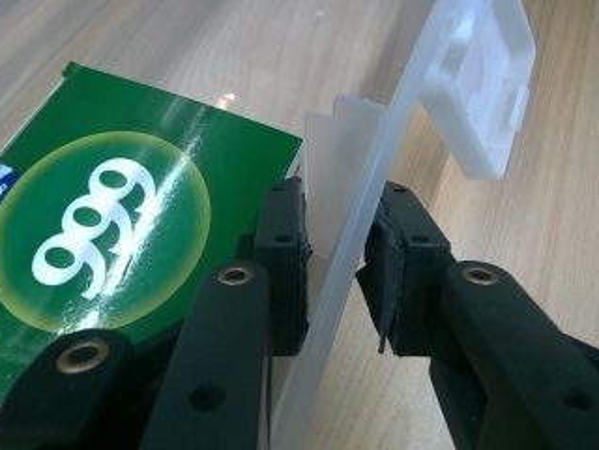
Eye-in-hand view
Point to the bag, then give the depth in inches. I don't see any bag in this image.
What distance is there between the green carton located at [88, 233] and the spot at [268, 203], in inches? 1.8 in
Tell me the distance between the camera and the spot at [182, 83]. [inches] 8.9 in
